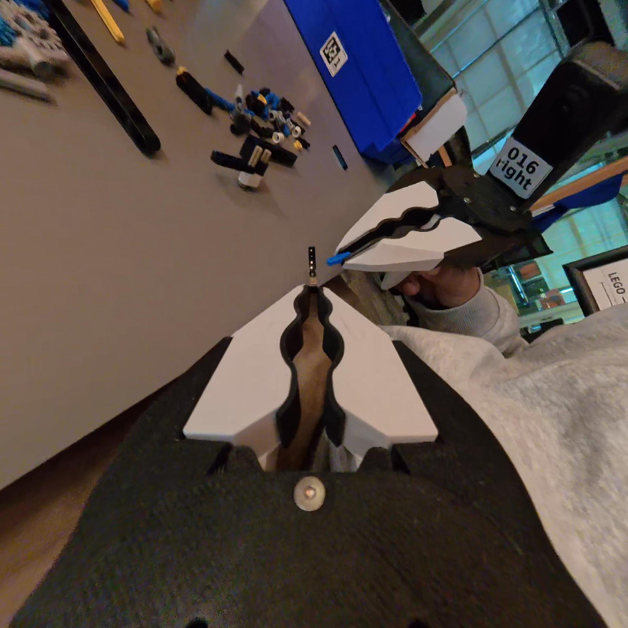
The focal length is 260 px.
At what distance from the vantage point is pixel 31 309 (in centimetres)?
7.9

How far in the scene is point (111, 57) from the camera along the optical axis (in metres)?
0.13

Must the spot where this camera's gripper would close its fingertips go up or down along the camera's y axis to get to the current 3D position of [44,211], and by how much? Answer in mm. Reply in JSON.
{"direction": "up", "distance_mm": 20}

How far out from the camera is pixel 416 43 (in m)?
0.36

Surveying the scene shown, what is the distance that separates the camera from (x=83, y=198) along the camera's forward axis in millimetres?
100

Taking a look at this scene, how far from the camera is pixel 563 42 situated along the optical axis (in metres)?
4.11

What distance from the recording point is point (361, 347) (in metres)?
0.09

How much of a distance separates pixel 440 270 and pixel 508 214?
0.202ft

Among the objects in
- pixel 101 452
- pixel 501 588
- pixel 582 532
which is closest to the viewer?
pixel 501 588

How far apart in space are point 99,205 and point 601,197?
298.5 cm

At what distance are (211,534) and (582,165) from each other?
6.51 meters

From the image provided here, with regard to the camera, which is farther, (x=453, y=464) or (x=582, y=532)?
(x=582, y=532)

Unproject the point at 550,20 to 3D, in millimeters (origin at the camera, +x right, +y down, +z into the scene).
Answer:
(3755, -4663, 4180)

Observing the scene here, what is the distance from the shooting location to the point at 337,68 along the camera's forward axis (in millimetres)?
382

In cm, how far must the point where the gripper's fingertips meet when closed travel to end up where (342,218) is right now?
15.5

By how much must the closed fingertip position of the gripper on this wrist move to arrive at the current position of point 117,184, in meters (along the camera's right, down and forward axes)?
(-0.083, -0.040, -0.041)

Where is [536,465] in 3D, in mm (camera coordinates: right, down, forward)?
(110, 75, 131)

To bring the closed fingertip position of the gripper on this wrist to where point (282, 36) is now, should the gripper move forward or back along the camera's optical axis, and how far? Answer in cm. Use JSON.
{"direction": "forward", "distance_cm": 17.9}

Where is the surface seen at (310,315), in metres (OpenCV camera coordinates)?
(-0.002, 0.001, 0.183)

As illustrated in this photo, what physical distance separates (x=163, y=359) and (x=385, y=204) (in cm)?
15.9

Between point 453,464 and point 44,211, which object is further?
point 44,211

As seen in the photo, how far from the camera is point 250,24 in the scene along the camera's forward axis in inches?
10.63

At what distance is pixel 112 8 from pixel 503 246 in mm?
272

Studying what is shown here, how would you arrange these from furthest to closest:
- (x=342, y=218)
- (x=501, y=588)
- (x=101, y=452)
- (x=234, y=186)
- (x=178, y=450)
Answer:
1. (x=342, y=218)
2. (x=234, y=186)
3. (x=101, y=452)
4. (x=178, y=450)
5. (x=501, y=588)

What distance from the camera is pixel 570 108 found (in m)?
0.15

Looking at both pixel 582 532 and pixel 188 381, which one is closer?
pixel 188 381
